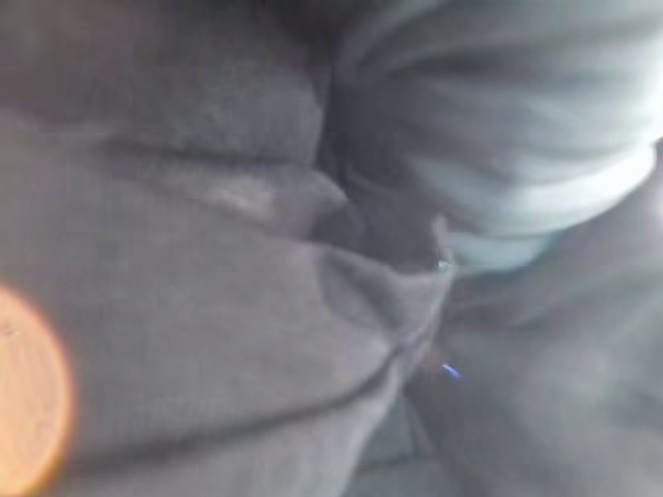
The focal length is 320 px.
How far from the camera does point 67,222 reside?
0.242 ft

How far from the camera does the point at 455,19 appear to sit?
7.1cm

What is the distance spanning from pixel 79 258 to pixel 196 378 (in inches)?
1.48

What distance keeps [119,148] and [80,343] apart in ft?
0.164

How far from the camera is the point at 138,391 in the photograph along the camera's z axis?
0.223 ft

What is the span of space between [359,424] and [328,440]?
0.037 ft

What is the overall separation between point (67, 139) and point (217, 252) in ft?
0.146

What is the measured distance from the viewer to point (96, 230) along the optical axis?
76 millimetres

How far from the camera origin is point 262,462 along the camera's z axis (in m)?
0.074

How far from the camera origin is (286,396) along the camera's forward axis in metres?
0.082

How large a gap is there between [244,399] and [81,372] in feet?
0.111

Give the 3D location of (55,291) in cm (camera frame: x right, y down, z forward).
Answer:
(-6.1, 0.5, 6.9)

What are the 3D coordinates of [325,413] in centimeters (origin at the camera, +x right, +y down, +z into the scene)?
(-0.3, 3.8, 8.5)

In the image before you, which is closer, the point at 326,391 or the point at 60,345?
the point at 60,345

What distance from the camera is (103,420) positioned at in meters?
0.062

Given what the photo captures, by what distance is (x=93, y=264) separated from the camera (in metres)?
0.074

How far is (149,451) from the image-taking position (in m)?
0.062

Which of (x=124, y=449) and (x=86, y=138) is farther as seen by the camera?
(x=86, y=138)

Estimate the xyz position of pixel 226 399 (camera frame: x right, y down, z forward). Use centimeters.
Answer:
(-2.6, 3.0, 7.4)
